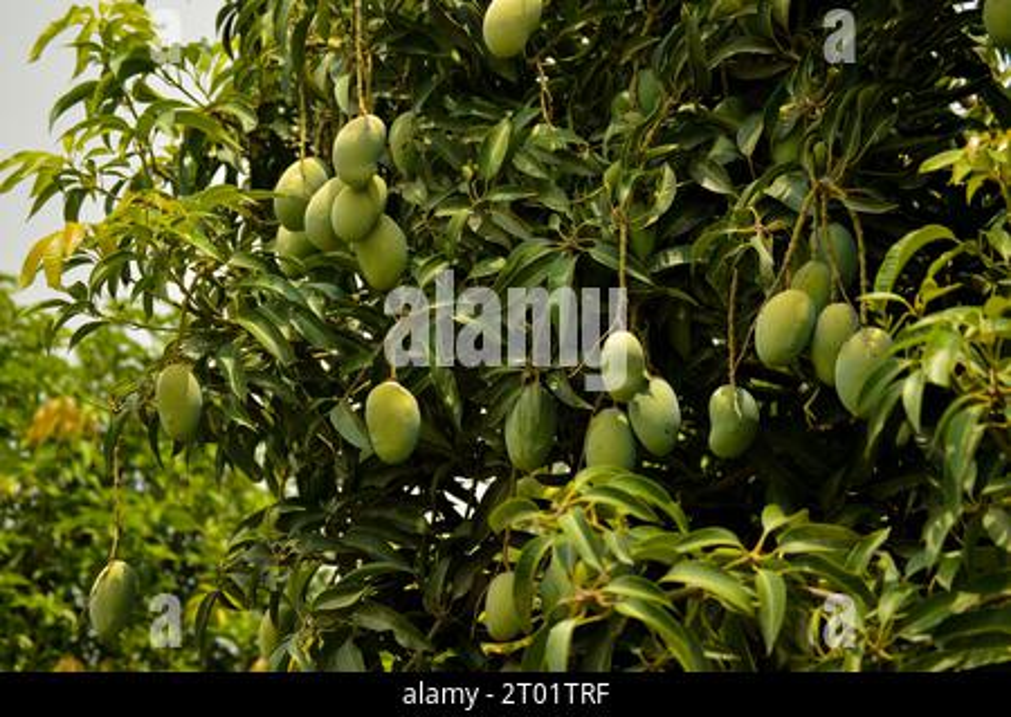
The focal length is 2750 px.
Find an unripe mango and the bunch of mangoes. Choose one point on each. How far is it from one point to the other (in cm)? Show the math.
Unripe mango: at (531, 428), depth ≈ 338.5 cm
Bunch of mangoes: at (344, 205), depth ≈ 351.8 cm
Offset across the image ≈ 36.7 cm
Depth offset = 351.8 - 338.5 = 13.3 cm
Total distance = sqrt(offset across the image^2 + depth offset^2) = sqrt(36.7^2 + 13.3^2) = 39.0 cm
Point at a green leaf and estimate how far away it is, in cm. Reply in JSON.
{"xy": [713, 585], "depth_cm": 294.6}
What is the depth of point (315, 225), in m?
3.567
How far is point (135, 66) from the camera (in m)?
4.047
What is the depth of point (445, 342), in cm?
348.9
